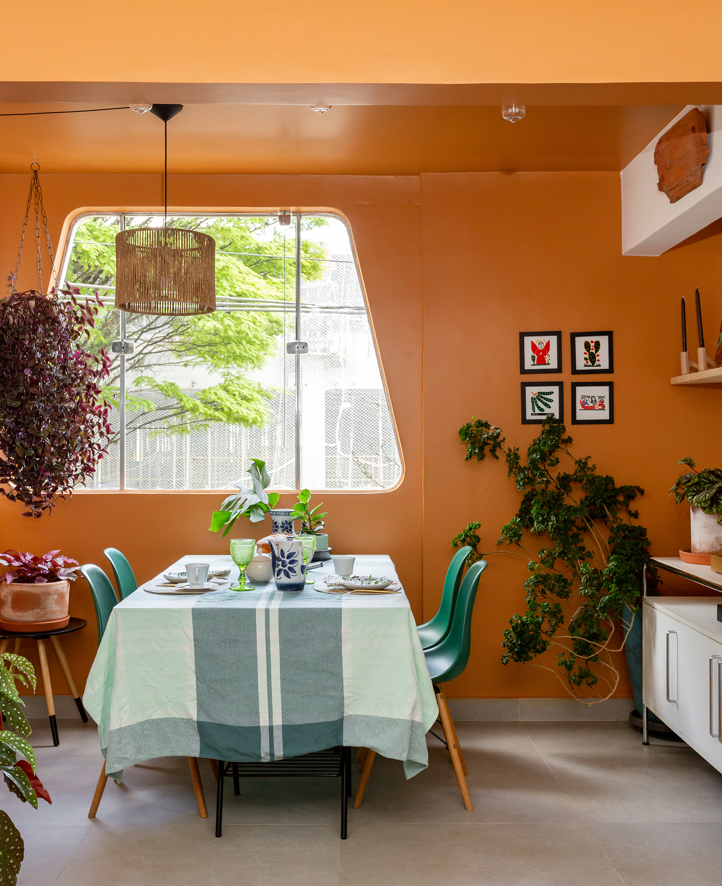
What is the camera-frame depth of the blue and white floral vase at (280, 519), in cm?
397.3
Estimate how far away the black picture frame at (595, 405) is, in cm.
427.0
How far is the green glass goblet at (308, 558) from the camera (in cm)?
386.1
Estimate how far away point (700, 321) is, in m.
4.039
